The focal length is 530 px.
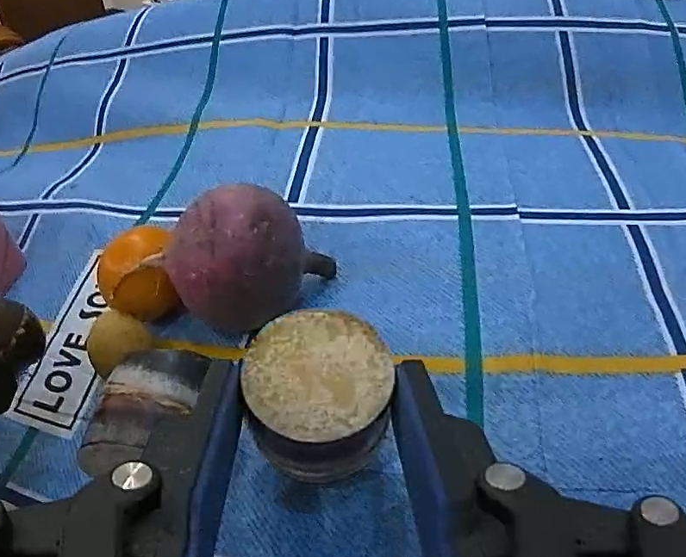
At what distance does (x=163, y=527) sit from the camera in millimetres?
71

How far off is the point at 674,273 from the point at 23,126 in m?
0.44

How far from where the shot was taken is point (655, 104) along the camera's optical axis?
0.27 meters

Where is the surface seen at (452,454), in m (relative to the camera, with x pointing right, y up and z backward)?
(0.019, -0.031, -0.089)

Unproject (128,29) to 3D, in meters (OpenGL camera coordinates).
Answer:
(-0.166, 0.193, -0.356)

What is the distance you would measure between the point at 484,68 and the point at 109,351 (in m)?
0.26

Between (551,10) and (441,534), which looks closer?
(441,534)

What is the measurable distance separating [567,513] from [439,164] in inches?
8.15

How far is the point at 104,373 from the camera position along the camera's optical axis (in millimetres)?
168

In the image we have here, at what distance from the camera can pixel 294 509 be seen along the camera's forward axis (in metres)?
0.14

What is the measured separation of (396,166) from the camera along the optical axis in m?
0.26

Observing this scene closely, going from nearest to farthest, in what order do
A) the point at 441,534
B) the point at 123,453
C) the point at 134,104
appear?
the point at 441,534 < the point at 123,453 < the point at 134,104

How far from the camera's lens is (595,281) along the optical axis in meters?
0.18

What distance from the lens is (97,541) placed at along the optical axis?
0.06m

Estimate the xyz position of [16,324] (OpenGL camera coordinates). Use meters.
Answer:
(-0.098, -0.016, -0.138)

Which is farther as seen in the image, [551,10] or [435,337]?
[551,10]

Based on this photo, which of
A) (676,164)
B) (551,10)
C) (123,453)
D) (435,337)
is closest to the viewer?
(123,453)

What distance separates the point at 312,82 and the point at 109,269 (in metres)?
0.19

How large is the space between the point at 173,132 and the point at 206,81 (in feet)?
0.15

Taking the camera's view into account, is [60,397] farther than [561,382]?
Yes

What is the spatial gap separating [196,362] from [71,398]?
0.07m

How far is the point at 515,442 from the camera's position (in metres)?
0.15

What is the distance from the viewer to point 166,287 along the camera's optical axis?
188mm
